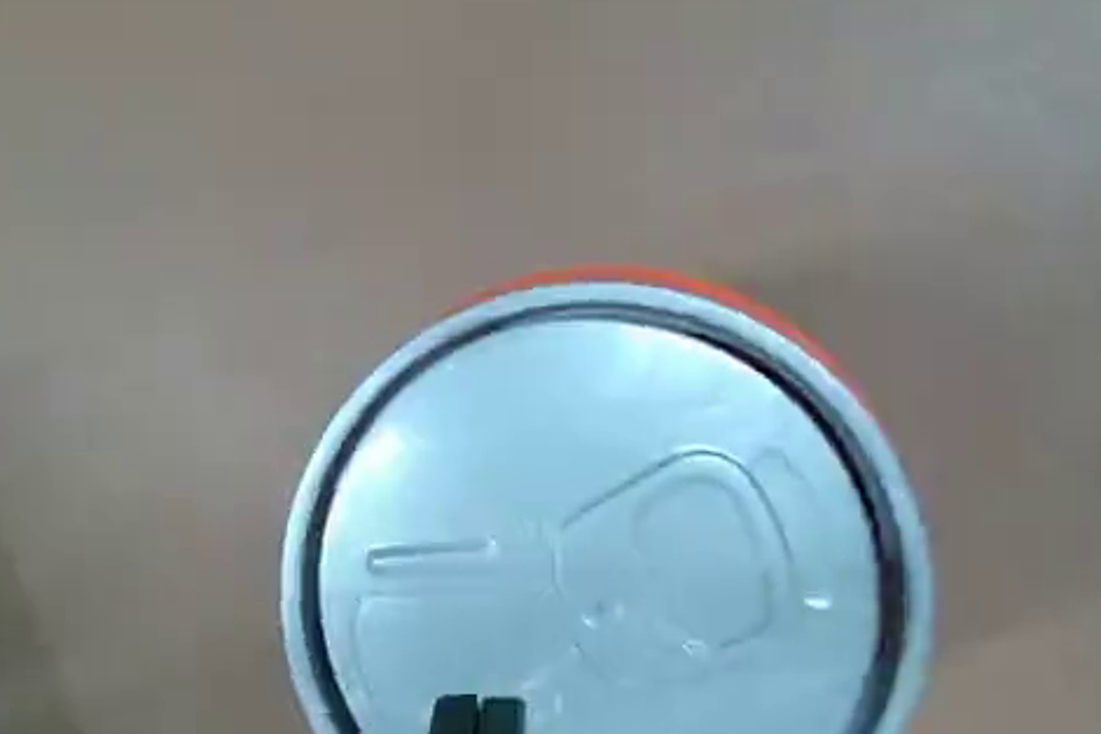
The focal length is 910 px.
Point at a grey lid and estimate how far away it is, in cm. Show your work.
Pixel: (604, 506)
Edge pixels: (298, 497), (928, 613)
Apparent size = sqrt((928 - 298)^2 + (613 - 497)^2) = 641 px
Real size ≈ 15.7 cm
Distance from the camera = focal length * real size / apparent size = 910 * 15.7 / 641 = 22.3 cm
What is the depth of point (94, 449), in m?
0.46
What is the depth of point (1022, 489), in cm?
40.4
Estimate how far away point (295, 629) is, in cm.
23.3
